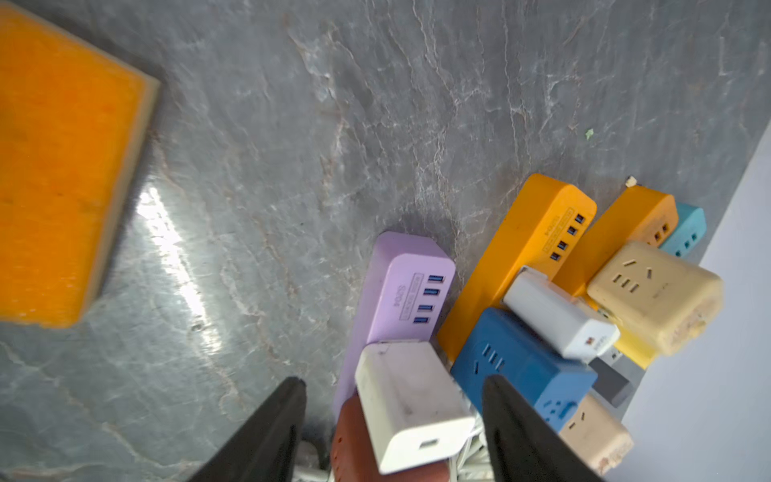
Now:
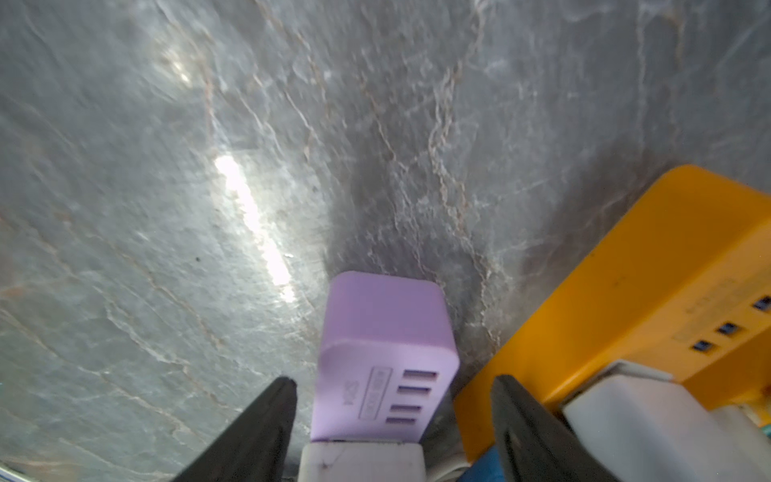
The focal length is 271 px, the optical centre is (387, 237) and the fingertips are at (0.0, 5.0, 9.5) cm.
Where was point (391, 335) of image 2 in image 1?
[422, 253]
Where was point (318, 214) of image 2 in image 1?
[377, 195]
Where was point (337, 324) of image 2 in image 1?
[394, 249]
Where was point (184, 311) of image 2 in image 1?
[279, 265]
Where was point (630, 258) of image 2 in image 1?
[520, 214]
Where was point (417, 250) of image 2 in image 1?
[424, 217]
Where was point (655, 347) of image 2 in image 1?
[536, 256]
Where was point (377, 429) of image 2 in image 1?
[408, 329]
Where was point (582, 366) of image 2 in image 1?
[508, 271]
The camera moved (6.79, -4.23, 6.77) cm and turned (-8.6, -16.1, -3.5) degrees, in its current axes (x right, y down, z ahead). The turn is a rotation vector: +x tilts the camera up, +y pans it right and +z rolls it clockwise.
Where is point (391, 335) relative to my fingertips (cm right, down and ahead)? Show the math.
In image 1: (422, 253)
Lens distortion: small
Corrected for the turn = (422, 253) rotated by (8.6, 16.1, 3.5) degrees = (505, 216)
Parallax in y = 216 - 335 = -119 px
Pixels from centre = 216 - 237 = -21 px
Depth = (focal length · move down - pixels from centre · move ahead) / parallax = (271 · (-4.23) - (-21) · 6.77) / (-119) = (-1146.33 - (-142.17)) / (-119) = -1004.16 / (-119) = 8.4 cm
Right of the camera ≈ 0.1 cm
Down from the camera ≈ 2.9 cm
Offset = (right, down, depth) - fingertips = (0.1, 2.9, 8.4) - (0.0, 5.0, 9.5) = (0.1, -2.1, -1.1) cm
Between the fingers? no
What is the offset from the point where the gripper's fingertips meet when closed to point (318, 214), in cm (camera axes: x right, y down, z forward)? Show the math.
In image 1: (377, 195)
Lens distortion: small
Corrected for the turn = (377, 195) rotated by (8.6, 16.1, 3.5) degrees = (460, 152)
Parallax in x = 460 - 318 = 142 px
Pixels from centre = 460 - 387 = 73 px
Depth = (focal length · move right - pixels from centre · move ahead) / parallax = (271 · 6.79 - 73 · 6.77) / 142 = (1840.09 - 494.21) / 142 = 1345.88 / 142 = 9.5 cm
Right of the camera = (x - centre x) · depth / focal length = (318 - 387) · 9.5 / 271 = -2.4 cm
Down from the camera = (y - centre y) · depth / focal length = (214 - 237) · 9.5 / 271 = -0.8 cm
Offset = (right, down, depth) - fingertips = (-2.4, -0.8, 9.5) - (0.0, 5.0, 9.5) = (-2.4, -5.8, 0.0) cm
Between the fingers? no
